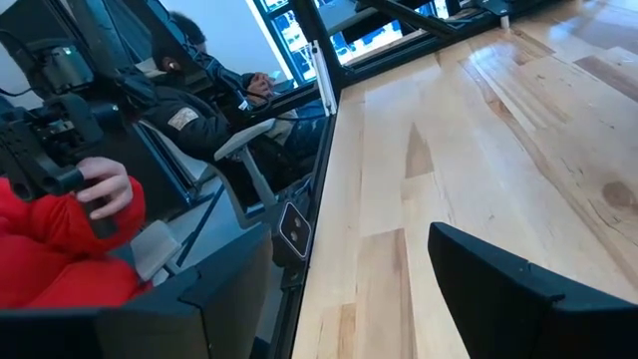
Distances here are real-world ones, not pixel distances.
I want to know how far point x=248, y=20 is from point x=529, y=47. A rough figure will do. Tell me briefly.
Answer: ~2900 millimetres
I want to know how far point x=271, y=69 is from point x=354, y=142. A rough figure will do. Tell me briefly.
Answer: ~2885 millimetres
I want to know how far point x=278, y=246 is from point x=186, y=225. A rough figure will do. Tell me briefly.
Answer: ~2286 millimetres
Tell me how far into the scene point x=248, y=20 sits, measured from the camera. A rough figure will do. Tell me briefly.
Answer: Depth: 2878 millimetres.
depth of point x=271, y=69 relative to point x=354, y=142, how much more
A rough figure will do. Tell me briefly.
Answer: Looks like 2643 millimetres.
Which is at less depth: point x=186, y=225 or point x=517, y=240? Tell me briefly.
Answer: Point x=517, y=240 is the nearer one.
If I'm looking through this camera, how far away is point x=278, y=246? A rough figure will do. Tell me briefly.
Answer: It's 287 millimetres away.
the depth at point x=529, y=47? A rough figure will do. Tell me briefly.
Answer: 448 millimetres, roughly.
